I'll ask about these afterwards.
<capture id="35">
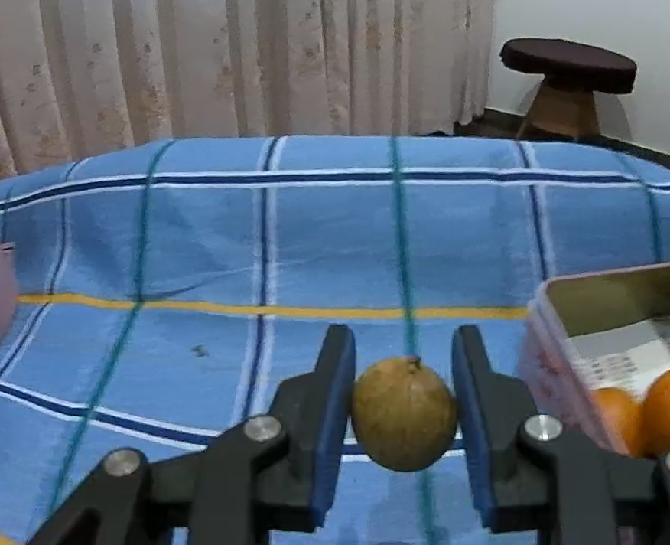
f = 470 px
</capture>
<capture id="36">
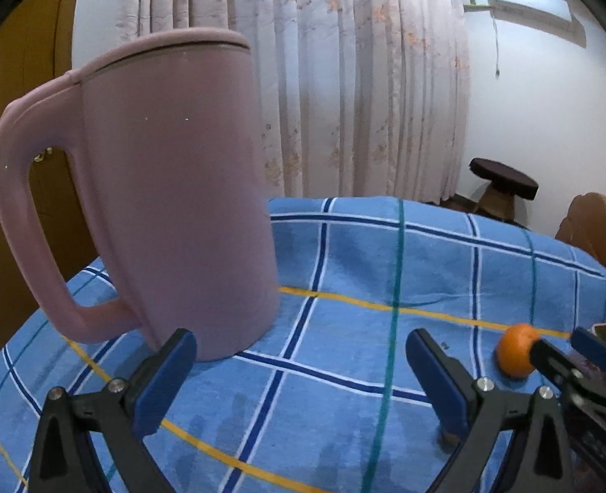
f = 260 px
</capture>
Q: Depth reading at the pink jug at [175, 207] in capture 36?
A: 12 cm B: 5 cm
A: A
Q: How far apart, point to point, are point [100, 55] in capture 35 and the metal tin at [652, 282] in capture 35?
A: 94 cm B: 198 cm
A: A
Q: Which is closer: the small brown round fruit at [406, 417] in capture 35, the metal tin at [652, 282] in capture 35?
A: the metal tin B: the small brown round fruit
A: B
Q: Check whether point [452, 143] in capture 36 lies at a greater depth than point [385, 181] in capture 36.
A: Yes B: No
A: A
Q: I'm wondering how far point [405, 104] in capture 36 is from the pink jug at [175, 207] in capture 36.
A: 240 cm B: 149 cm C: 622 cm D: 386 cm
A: B
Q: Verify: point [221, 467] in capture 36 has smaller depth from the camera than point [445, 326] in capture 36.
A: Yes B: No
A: A
